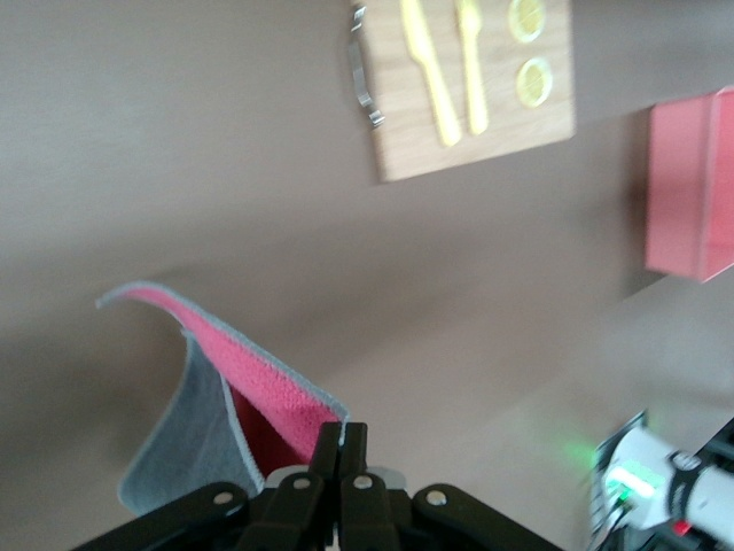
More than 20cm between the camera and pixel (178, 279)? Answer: yes
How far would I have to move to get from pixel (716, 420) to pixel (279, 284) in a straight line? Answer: around 138.3cm
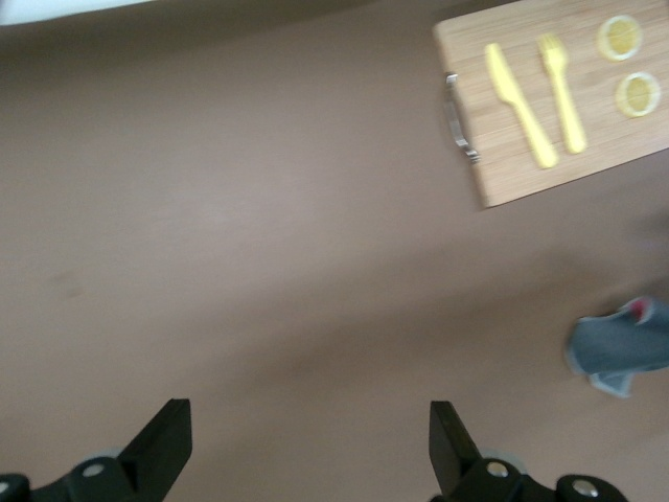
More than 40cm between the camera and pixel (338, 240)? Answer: yes
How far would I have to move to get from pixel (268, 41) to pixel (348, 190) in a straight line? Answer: around 20.2cm
